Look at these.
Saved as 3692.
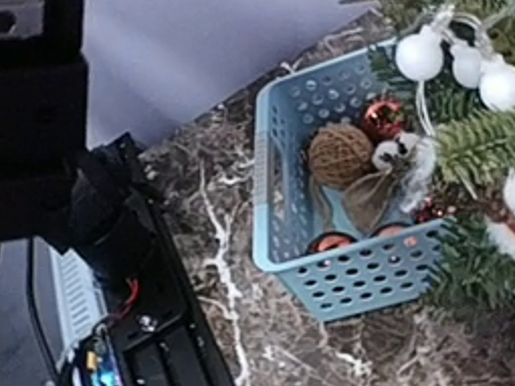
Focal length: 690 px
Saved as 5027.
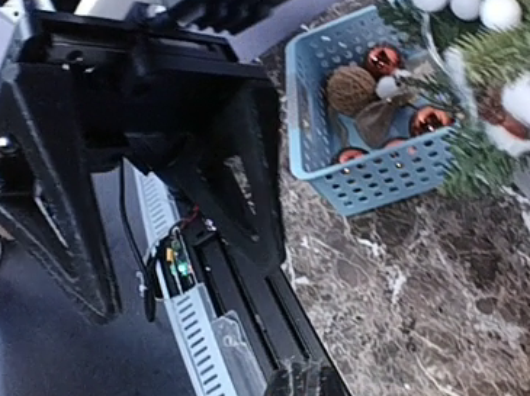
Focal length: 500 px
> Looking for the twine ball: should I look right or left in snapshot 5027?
Right.
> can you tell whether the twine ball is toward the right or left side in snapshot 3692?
Right.
